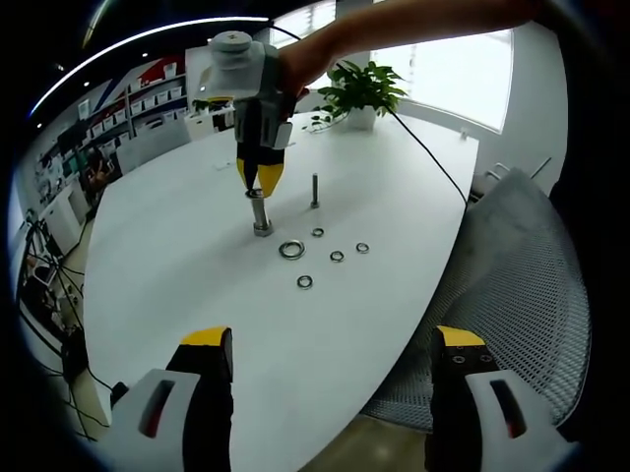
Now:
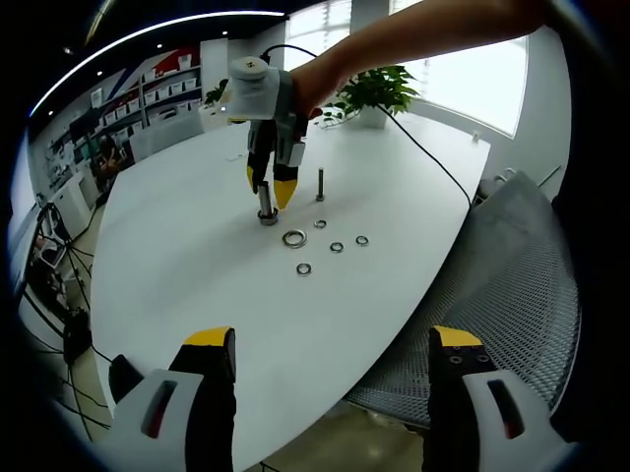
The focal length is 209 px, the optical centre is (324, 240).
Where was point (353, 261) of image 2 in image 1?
[355, 270]
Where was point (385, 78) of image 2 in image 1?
[372, 79]
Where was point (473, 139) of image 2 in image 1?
[461, 136]
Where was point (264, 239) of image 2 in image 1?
[260, 251]
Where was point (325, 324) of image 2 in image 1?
[332, 339]
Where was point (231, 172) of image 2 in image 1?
[221, 181]
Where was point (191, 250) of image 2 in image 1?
[184, 266]
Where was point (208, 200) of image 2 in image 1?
[198, 211]
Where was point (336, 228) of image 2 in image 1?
[334, 236]
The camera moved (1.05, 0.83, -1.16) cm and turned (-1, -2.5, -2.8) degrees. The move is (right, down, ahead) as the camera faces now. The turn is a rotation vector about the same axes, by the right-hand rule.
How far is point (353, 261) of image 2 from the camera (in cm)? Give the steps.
Same point in image 1: (355, 270)
Lens distortion: small
With the camera's turn undone = (355, 270) rotated by (1, 2.5, 2.8) degrees = (363, 268)
Disparity in x = 363 − 353 = 10 px
Pixels from centre = 363 − 324 = 39 px
Depth = (focal length × move right − pixels from centre × move ahead) ÷ disparity = (209 × 1.05 − 39 × (-1.16)) ÷ 10 = (219.45 − (-45.24)) ÷ 10 = 264.69 ÷ 10 = 26.5 cm
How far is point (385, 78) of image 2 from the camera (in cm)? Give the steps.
Same point in image 1: (372, 79)
Lens distortion: too large to triangulate
Depth ≈ 73.2 cm
